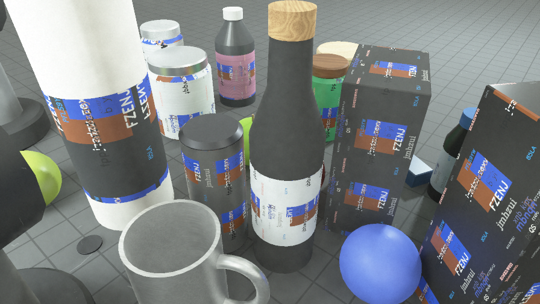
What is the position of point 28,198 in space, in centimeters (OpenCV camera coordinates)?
(-12.6, 2.4, 17.8)

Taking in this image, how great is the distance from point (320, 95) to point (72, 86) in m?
0.287

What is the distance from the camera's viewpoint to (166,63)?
44.0cm

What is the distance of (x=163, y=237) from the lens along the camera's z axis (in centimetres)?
27.8

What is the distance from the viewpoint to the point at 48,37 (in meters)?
0.244

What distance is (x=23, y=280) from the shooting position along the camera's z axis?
0.766 ft

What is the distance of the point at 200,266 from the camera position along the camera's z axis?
22.0 centimetres

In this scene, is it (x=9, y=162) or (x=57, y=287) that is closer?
(x=9, y=162)

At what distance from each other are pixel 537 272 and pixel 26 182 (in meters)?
0.292

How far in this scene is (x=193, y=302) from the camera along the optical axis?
0.233 meters

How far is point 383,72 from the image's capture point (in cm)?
28.2

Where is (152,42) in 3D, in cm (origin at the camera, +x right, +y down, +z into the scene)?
(-16.9, -15.7, 49.2)

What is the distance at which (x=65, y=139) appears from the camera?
30.5 cm

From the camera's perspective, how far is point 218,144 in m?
0.263

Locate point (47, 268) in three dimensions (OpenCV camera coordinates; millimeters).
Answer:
(-187, 98, 288)

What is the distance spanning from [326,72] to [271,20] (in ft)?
0.769

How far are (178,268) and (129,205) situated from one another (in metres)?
0.088

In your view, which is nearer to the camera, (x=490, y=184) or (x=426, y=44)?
(x=490, y=184)

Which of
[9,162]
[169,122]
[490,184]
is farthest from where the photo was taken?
[169,122]

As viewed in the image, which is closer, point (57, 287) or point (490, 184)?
point (490, 184)

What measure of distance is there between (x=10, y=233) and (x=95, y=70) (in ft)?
0.442

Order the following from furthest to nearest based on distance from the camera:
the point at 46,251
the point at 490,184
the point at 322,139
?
the point at 46,251 → the point at 322,139 → the point at 490,184

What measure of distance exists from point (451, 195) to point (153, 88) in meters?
0.377
